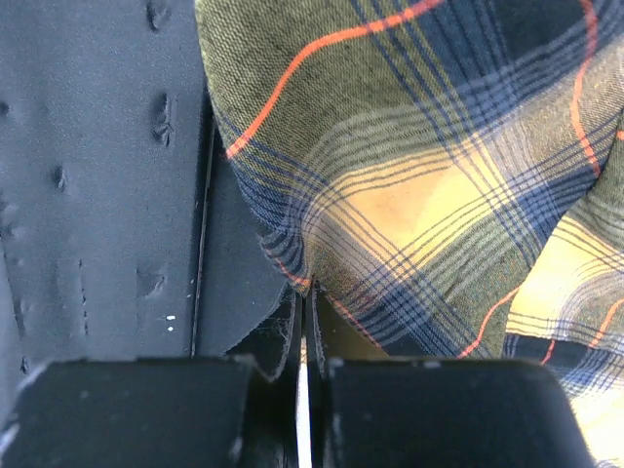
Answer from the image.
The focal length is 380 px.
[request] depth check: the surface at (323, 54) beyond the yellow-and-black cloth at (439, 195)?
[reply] no
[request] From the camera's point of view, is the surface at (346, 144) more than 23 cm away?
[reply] no
